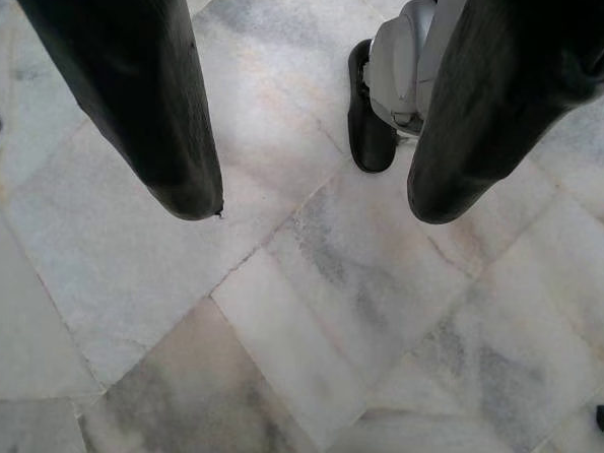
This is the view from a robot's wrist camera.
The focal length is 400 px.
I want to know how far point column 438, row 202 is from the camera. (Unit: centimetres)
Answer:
Roughly 9.3 centimetres.
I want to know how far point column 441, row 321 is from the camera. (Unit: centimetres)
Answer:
Roughly 62.9 centimetres.
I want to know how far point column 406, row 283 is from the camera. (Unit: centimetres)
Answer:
Roughly 62.8 centimetres.
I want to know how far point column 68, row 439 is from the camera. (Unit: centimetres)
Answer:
Roughly 62.5 centimetres.
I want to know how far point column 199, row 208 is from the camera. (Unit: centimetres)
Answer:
Roughly 9.4 centimetres.
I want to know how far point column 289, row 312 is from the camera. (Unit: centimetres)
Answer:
Roughly 62.7 centimetres.
